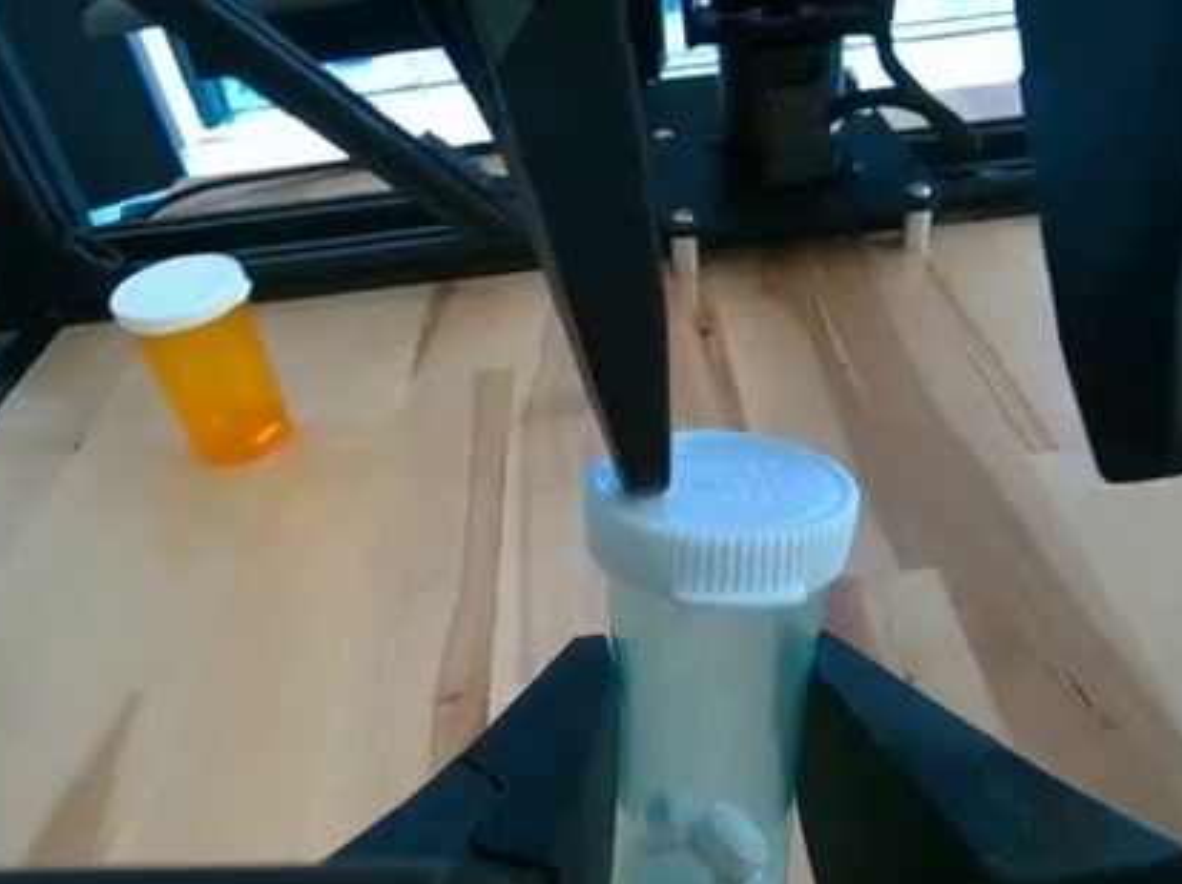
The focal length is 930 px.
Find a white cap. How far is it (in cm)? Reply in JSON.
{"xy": [736, 539], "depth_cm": 8.4}
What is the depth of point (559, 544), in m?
0.295
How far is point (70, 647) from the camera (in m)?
0.281
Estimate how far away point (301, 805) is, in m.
0.232
